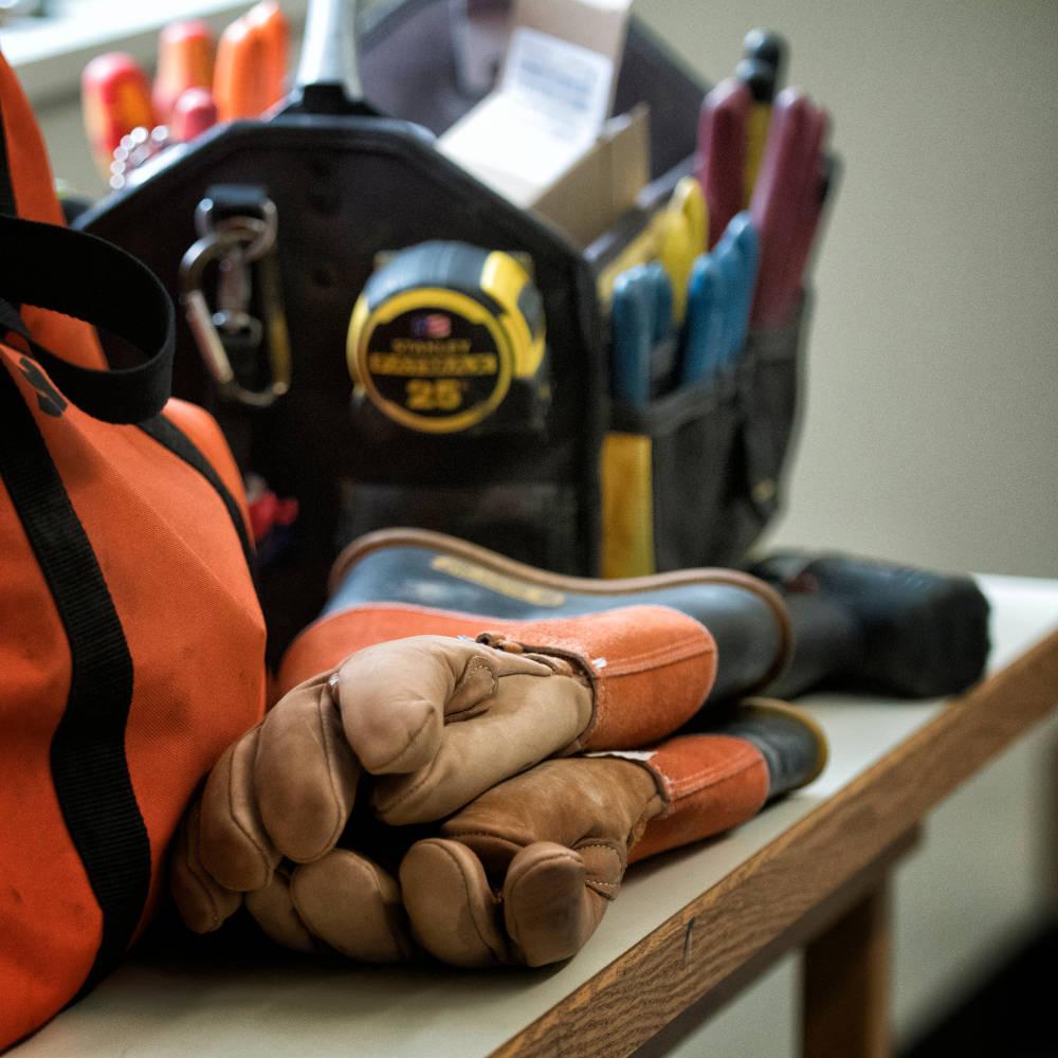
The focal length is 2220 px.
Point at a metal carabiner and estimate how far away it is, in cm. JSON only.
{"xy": [226, 315], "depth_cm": 99.4}
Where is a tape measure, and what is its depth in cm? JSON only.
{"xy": [445, 335], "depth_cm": 92.3}
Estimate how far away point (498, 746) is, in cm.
73.9
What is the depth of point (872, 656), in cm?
105.3
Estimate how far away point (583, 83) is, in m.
1.179
